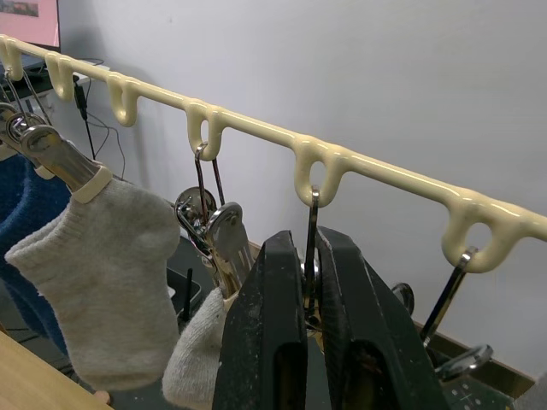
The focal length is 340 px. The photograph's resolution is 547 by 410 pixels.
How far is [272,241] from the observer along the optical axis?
0.293 ft

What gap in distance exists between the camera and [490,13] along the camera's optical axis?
1.809 ft

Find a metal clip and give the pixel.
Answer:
(311, 231)

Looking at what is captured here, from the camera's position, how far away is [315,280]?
88mm

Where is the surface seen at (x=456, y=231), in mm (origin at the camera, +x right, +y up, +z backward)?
(60, -9, -106)

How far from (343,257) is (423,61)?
68.9 centimetres

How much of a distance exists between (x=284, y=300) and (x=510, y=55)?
2.312ft

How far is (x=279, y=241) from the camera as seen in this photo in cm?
8.9

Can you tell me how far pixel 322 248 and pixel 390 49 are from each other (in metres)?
0.692

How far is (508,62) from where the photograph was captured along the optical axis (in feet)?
1.882

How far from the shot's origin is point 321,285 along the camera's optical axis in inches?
3.37

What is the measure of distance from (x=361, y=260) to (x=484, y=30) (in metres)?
0.679

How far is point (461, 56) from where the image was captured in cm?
60.4

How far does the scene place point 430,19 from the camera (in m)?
0.599

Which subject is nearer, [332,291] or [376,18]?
[332,291]

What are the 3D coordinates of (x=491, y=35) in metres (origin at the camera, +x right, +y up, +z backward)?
(0.382, 0.294, -0.566)

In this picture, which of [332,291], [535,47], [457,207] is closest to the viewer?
[332,291]

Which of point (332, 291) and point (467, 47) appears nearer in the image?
point (332, 291)
